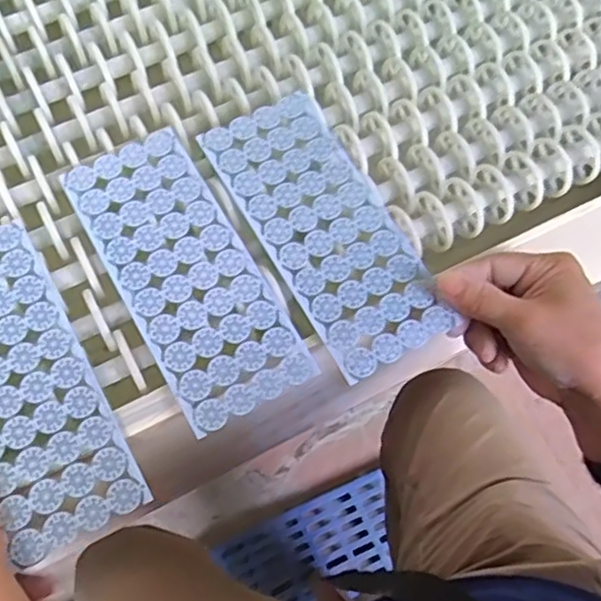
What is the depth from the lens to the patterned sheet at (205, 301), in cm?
39.2
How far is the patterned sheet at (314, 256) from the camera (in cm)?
40.6
